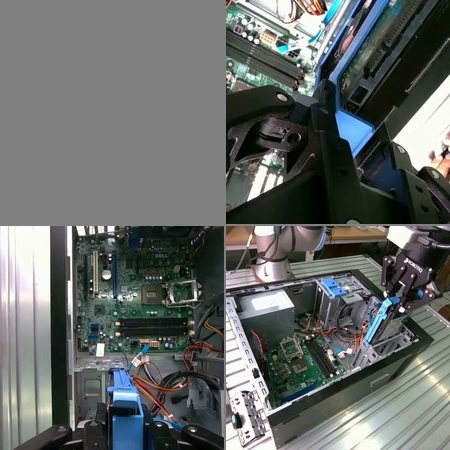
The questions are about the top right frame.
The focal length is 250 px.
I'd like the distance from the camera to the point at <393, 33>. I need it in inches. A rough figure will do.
roughly 5 in
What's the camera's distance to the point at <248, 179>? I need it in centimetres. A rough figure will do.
roughly 43 cm
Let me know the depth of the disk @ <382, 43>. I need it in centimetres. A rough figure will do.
roughly 12 cm
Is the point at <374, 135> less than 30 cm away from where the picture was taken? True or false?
true
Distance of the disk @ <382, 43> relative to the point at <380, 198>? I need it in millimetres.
roughly 71 mm
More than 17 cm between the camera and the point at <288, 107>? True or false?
false
